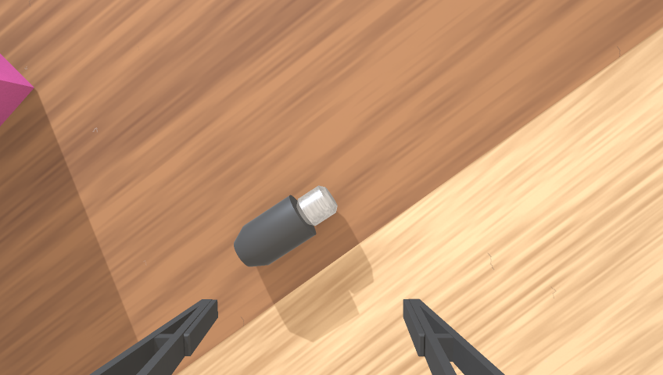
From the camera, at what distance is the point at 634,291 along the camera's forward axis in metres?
0.165

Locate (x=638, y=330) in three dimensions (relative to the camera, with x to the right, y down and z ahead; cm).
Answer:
(13.2, 6.2, 16.6)

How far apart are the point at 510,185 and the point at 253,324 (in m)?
0.128

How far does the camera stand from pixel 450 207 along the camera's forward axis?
0.166 metres

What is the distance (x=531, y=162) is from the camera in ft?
0.535

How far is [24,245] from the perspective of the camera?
0.177 m

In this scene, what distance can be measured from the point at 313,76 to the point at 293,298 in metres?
0.098

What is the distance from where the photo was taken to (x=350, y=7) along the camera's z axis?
0.162 meters

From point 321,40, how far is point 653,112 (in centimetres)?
14.0

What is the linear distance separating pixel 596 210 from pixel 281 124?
0.139m

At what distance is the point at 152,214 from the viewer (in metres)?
0.173

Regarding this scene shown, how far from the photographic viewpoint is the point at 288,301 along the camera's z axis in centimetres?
17.3

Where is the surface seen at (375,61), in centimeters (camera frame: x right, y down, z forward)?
(1.9, -5.3, 16.3)

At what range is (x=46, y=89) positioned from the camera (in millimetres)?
171
